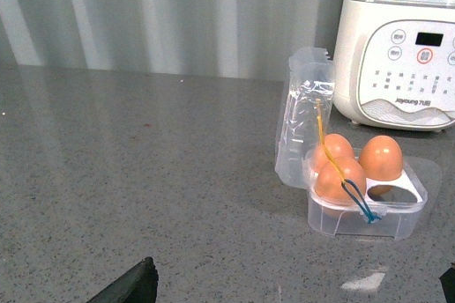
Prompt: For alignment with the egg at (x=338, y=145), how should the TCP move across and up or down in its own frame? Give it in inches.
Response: right 2.1in, down 1.9in

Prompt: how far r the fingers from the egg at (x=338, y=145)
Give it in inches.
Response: 9.1in

